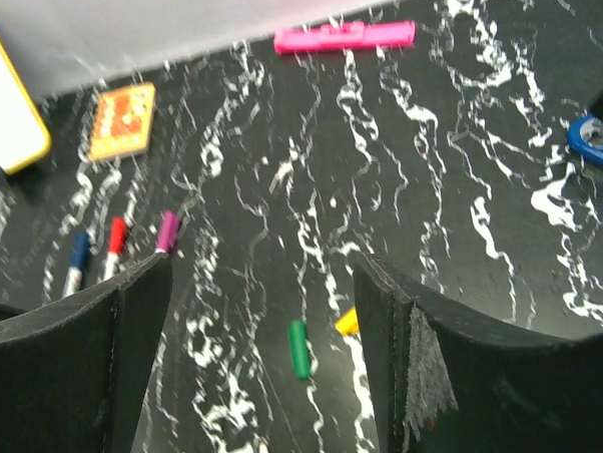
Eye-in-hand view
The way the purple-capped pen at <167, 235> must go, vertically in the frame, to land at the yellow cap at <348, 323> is down.
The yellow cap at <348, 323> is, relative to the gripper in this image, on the right.
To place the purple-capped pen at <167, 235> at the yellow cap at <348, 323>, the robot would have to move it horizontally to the right in the image.
